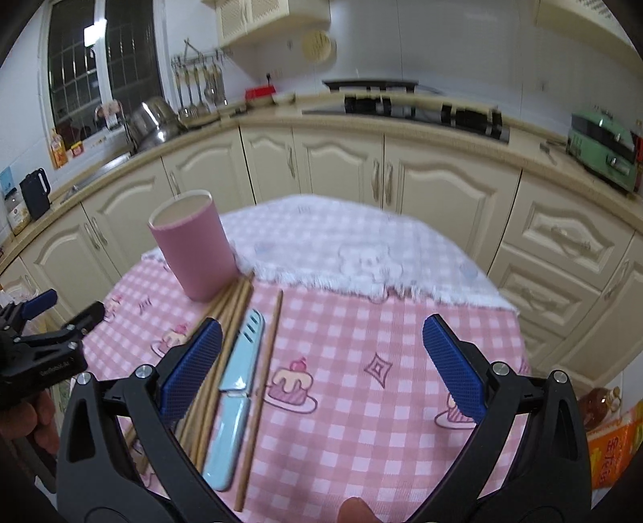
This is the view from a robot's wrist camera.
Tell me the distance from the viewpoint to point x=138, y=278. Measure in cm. Somewhere near 32 centimetres.
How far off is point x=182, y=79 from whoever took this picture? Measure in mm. 1158 millimetres or so.
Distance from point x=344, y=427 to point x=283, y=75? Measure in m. 1.88 metres or so.
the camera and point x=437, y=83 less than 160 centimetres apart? yes
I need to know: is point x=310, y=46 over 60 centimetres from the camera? yes
